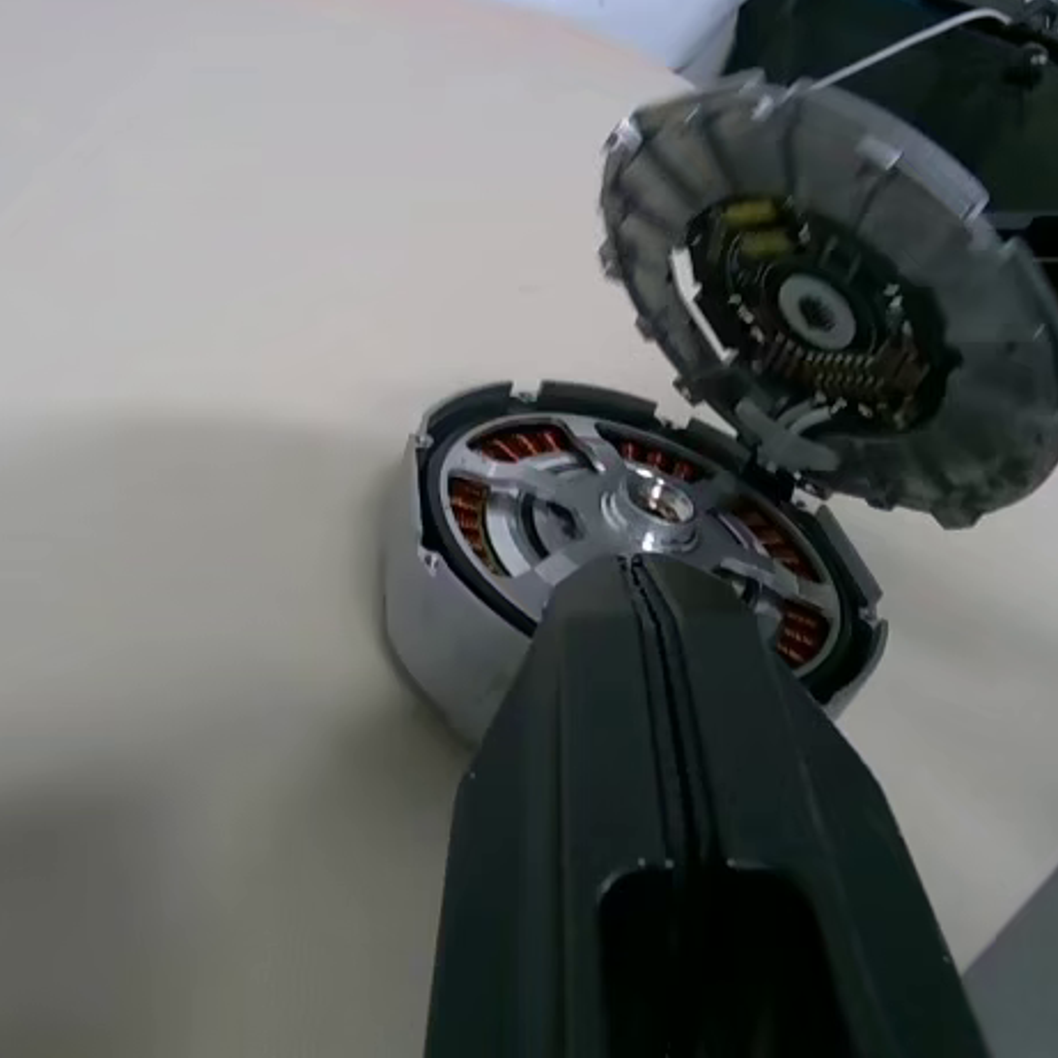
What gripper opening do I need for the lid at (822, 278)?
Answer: 3.3 inches
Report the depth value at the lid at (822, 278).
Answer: 5.2 inches
